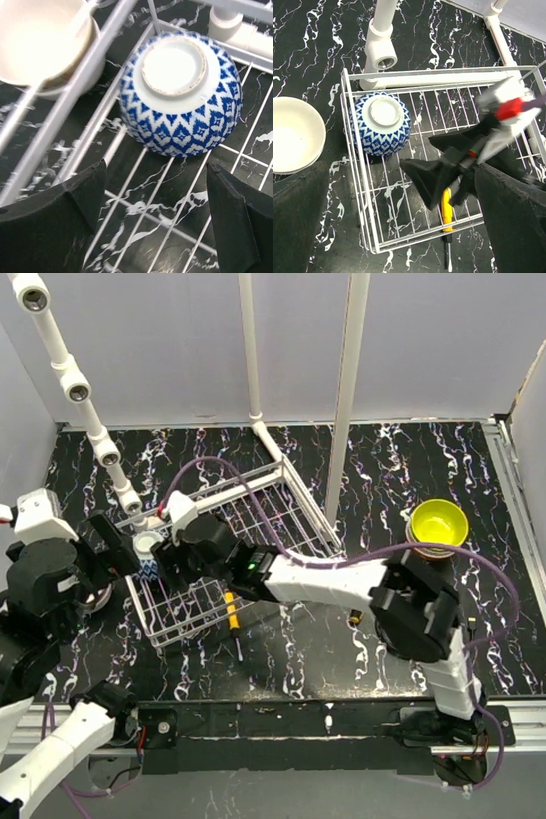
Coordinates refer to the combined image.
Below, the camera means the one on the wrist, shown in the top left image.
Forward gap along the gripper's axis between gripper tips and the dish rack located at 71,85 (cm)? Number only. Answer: 6.3
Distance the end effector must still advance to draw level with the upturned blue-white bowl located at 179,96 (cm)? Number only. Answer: 5.6
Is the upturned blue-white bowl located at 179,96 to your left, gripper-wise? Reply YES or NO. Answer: NO.
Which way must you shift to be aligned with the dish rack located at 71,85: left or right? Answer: left
